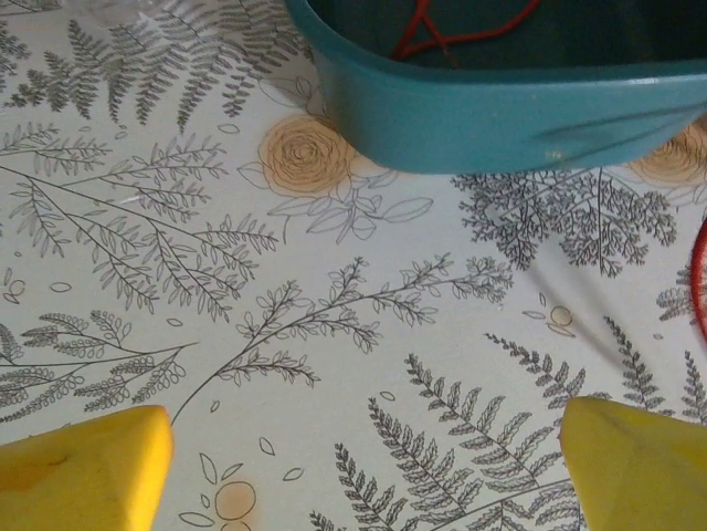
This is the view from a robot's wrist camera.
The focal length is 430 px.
What move in the gripper's own frame would carry the fingertips to the teal bin at (496,111)?
(A) 1 inch left, then 2 inches down, then 2 inches forward
(B) 1 inch left, then 2 inches up, then 2 inches forward
(C) 1 inch right, then 2 inches down, then 2 inches forward
(D) 1 inch right, then 2 inches up, then 2 inches forward
D
